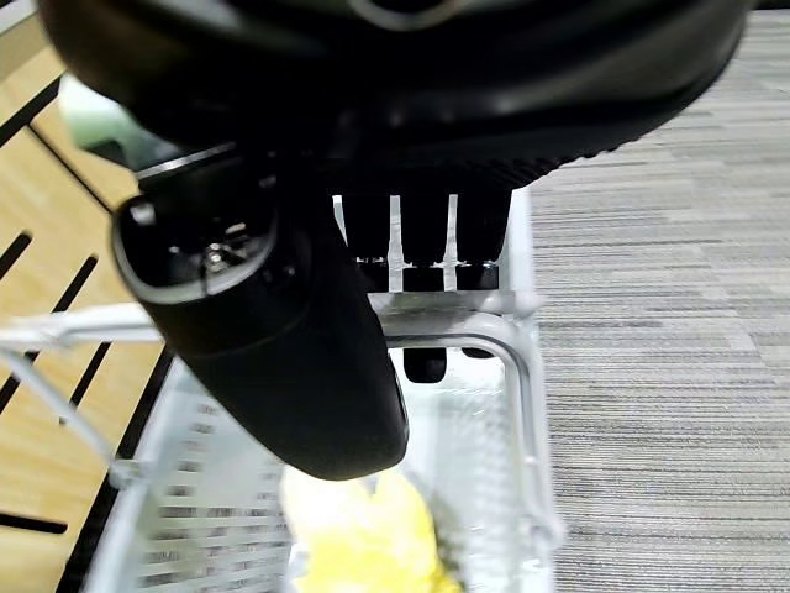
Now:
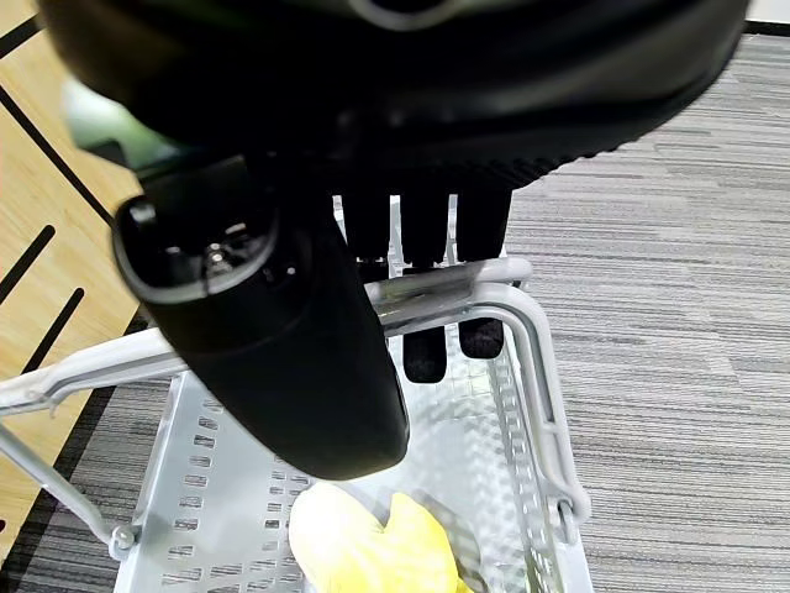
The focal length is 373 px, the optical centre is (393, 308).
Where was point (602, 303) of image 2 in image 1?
[616, 289]
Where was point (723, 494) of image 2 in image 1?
[752, 469]
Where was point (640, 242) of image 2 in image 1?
[649, 227]
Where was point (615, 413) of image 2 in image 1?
[637, 395]
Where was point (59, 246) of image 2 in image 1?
[97, 273]
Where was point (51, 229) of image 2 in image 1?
[89, 258]
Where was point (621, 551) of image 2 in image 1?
[653, 530]
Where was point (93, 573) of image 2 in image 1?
hidden
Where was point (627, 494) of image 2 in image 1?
[654, 474]
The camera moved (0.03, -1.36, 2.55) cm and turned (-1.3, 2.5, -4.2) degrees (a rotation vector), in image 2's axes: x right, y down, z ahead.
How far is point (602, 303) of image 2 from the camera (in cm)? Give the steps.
Match in image 1: (616, 289)
Lens distortion: small
Corrected for the turn = (616, 289) rotated by (1.3, -2.5, 4.2) degrees = (596, 297)
Disparity in x = 596 − 602 = -6 px, too small to triangulate
Depth ≈ 76.6 cm
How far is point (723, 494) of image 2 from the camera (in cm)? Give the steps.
Match in image 1: (752, 469)
Lens distortion: small
Corrected for the turn = (752, 469) rotated by (1.3, -2.5, 4.2) degrees = (707, 477)
Disparity in y = 477 − 494 = -17 px
Pixels from centre = 477 − 308 = 169 px
Depth = (focal length × move down − pixels from centre × move ahead) ÷ disparity = (373 × (-1.36) − 169 × 2.55) ÷ (-17) = (-507.28 − 430.95) ÷ (-17) = -938.23 ÷ (-17) = 55.2 cm
